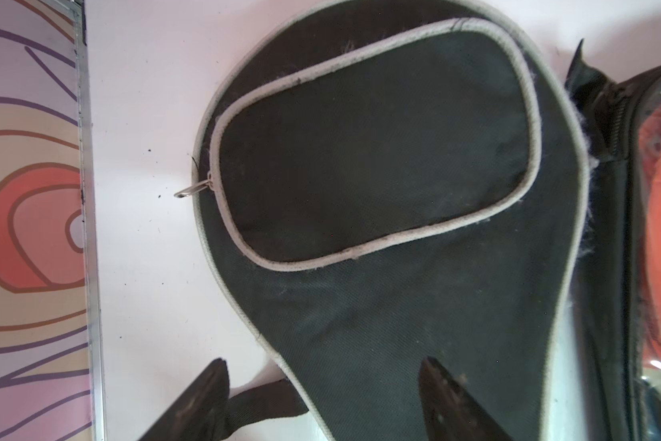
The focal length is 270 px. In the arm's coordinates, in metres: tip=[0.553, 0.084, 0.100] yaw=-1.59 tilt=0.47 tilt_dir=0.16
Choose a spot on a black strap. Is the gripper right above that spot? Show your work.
Black strap: at (270, 401)
Spot straight below the gripper: (329, 326)
Error right in the image: about -0.043 m
Error up in the image: about -0.063 m
Image right, in the arm's axes = (cos(yaw), sin(yaw)) = (cos(-1.59), sin(-1.59)) = (-0.019, -1.000)
Image up, in the arm's axes = (-sin(yaw), cos(yaw)) = (1.000, -0.019)
Move = error right * image right + error up * image up = -0.043 * (-0.019, -1.000) + (-0.063) * (1.000, -0.019) = (-0.062, 0.044) m
New position = tip + move = (0.553, 0.084) + (-0.062, 0.044) = (0.491, 0.128) m
Length of the move = sqrt((-0.062)^2 + 0.044^2) = 0.076 m
Lined up (within 0.02 m)? 0.076 >= 0.02, so no
